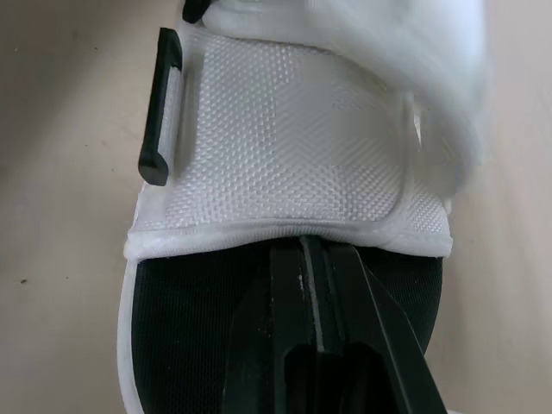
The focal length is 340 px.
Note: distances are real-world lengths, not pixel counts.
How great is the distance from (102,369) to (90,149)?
0.080m

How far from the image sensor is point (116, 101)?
0.143 meters

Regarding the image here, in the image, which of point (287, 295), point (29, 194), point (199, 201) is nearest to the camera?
point (287, 295)

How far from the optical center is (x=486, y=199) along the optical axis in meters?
0.203

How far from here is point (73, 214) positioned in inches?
4.57

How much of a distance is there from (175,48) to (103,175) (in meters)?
0.060

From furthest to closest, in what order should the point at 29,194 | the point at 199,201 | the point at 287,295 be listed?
the point at 29,194 > the point at 199,201 > the point at 287,295

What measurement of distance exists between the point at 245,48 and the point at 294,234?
0.058 m

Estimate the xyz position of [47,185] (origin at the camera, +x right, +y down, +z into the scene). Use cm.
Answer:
(-8.2, -0.8, 11.8)

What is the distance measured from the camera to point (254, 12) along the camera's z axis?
0.095 m

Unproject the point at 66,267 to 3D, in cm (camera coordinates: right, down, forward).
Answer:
(-6.9, 1.9, 10.8)

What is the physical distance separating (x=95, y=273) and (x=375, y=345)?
93 mm

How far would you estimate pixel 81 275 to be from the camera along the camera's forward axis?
0.108 meters

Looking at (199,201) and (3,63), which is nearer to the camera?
(199,201)

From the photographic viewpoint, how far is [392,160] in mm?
93

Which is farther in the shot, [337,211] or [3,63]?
[3,63]

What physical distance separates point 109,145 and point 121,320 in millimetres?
73

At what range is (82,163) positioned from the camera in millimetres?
126

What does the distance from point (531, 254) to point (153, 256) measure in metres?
0.214

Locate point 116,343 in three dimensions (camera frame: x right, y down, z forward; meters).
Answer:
(-0.049, 0.041, 0.101)

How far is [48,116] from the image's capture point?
0.427ft

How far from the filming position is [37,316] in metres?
0.099

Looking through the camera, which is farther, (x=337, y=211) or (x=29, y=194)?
(x=29, y=194)
